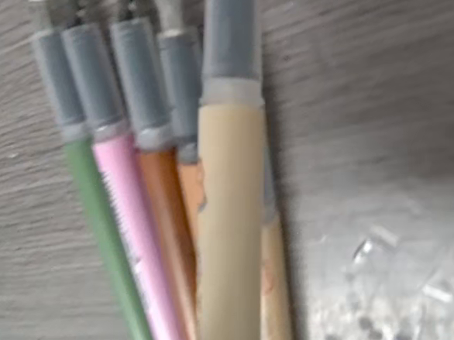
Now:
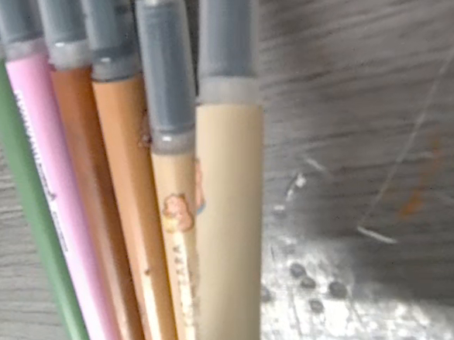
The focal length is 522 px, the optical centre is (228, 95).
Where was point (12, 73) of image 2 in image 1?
[98, 152]
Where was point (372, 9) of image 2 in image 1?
[431, 107]
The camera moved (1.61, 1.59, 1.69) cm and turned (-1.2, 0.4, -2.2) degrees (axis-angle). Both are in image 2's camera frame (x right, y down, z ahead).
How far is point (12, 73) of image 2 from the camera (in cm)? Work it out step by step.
Match in image 1: (98, 152)
Lens distortion: small
Without the rotation = (98, 152) rotated by (1.2, -0.4, 2.2) degrees = (92, 136)
Disparity in x = 92 - 12 = 80 px
Pixels from centre = 92 - 228 = -136 px
Depth = (focal length * move right - pixels from centre * move ahead) / disparity = (522 * 1.61 - (-136) * 1.69) / 80 = (840.42 - (-229.84)) / 80 = 1070.26 / 80 = 13.4 cm
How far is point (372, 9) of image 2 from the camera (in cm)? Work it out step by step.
Match in image 1: (431, 107)
Lens distortion: small, but non-square pixels can throw off triangulation
Depth ≈ 9.2 cm
